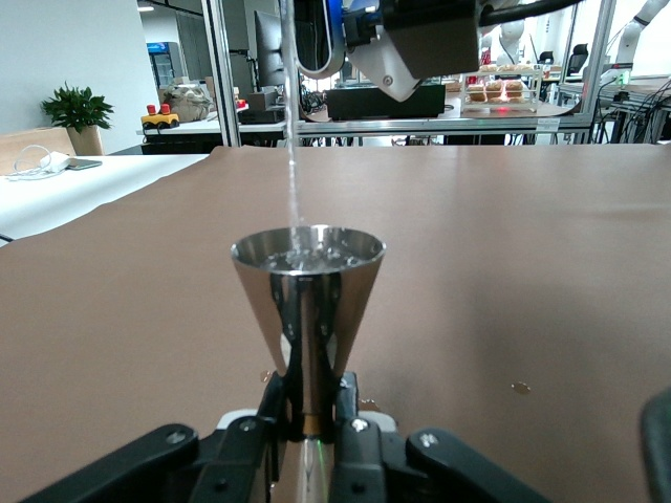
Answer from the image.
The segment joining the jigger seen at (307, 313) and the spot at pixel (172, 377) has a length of 23.9 centimetres.
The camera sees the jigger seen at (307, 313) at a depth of 10.7 centimetres.
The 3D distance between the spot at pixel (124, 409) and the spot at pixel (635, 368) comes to 36.0 centimetres.
